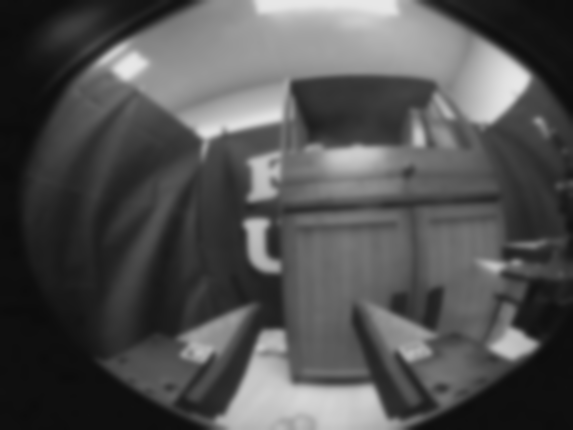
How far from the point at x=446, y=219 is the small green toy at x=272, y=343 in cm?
~68.8 cm
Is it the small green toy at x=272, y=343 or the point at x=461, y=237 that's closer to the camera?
the point at x=461, y=237
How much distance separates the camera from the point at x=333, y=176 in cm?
~39.6 cm
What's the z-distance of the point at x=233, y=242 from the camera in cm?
~102.4 cm
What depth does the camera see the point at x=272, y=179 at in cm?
~98.5 cm
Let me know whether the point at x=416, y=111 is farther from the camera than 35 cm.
yes
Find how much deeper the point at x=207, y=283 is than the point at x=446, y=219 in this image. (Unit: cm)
~60.7 cm
